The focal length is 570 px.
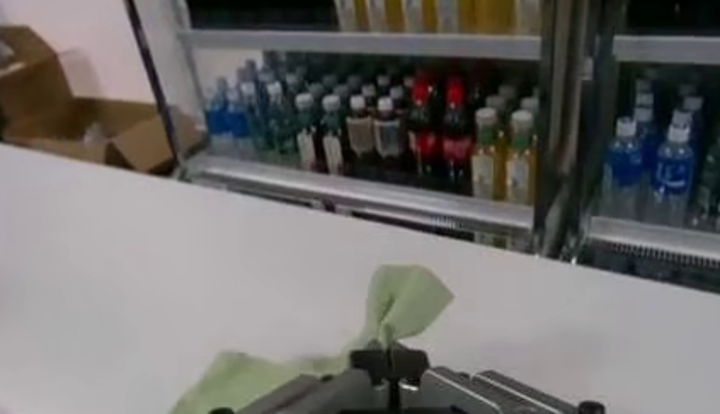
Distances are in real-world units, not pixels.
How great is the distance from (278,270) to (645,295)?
0.725 ft

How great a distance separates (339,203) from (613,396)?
1051 mm

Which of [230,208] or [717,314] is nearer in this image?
[717,314]

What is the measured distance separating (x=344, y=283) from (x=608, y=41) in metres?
0.748

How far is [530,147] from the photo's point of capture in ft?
3.515

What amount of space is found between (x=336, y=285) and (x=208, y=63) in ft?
6.612

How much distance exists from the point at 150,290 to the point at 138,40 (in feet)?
3.735

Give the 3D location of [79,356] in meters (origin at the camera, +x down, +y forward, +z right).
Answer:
(0.088, 0.328, -0.164)

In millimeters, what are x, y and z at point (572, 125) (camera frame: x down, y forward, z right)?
(-133, 924, 349)

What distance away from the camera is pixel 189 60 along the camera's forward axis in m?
2.245

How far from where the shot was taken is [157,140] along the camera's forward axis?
92.03 inches

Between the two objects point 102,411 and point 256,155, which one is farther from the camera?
point 256,155

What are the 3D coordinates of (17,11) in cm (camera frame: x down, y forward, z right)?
(-90.7, 269.7, -159.2)

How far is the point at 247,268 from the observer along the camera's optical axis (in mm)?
377

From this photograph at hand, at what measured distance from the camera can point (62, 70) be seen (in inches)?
107.69

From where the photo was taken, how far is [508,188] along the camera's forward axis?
112.5 centimetres

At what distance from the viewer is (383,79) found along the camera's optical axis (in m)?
1.309

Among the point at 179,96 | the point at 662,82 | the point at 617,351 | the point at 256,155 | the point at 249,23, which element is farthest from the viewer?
the point at 179,96

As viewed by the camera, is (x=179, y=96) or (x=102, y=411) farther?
(x=179, y=96)

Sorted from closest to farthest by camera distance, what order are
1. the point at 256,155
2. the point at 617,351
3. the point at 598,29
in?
1. the point at 617,351
2. the point at 598,29
3. the point at 256,155

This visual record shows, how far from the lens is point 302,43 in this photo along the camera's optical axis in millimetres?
1206

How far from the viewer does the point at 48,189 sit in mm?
527

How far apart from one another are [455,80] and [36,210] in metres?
0.846
